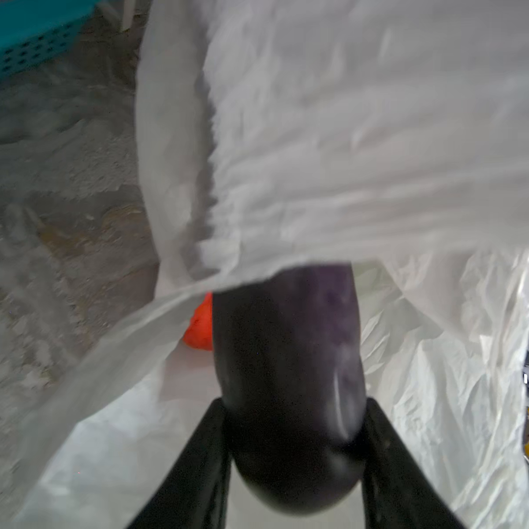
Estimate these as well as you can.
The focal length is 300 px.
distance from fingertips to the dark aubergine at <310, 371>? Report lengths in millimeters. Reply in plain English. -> Approximately 32 millimeters.
